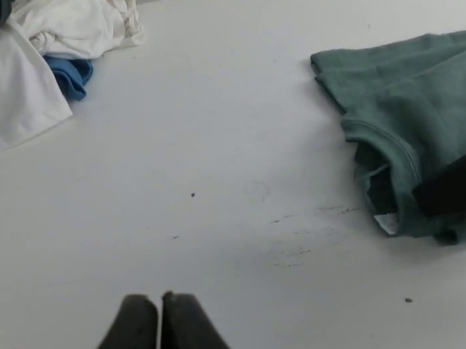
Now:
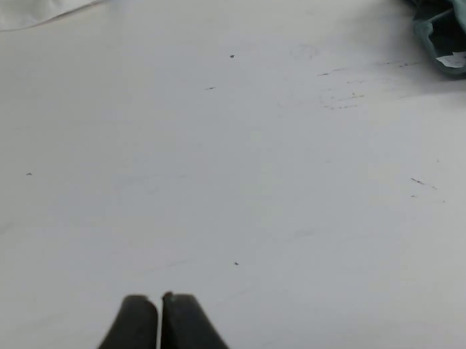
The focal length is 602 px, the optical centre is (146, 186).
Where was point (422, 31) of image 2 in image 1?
[361, 183]
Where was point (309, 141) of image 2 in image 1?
[262, 309]
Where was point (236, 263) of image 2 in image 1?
out of view
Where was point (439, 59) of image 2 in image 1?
[376, 217]
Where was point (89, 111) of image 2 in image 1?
[63, 267]
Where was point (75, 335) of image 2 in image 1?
out of view
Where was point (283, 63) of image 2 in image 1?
[239, 206]
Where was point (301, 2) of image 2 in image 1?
[255, 122]
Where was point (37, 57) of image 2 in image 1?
[10, 193]
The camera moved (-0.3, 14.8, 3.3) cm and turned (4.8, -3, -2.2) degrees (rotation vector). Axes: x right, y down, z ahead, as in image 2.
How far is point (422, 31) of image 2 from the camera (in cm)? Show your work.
In image 1: (361, 183)
Lens distortion: small
With the camera's turn undone = (361, 183) rotated by (-4.8, 3, 2.2) degrees = (397, 243)
Shift in y = 243 - 31 = 212 px
Pixels from centre = 243 - 186 = 57 px
Depth = (focal length × move down - pixels from centre × move ahead) / shift = (602 × 14.8 - 57 × 3.3) / 212 = (8909.6 - 188.1) / 212 = 8721.5 / 212 = 41.1 cm
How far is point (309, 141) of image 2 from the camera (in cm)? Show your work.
In image 1: (262, 309)
Lens distortion: small
With the camera's turn undone = (262, 309) rotated by (-4.8, 3, 2.2) degrees = (292, 370)
Shift in y = 370 - 141 = 229 px
Pixels from centre = 370 - 186 = 184 px
Depth = (focal length × move down - pixels from centre × move ahead) / shift = (602 × 14.8 - 184 × 3.3) / 229 = (8909.6 - 607.2) / 229 = 8302.4 / 229 = 36.3 cm
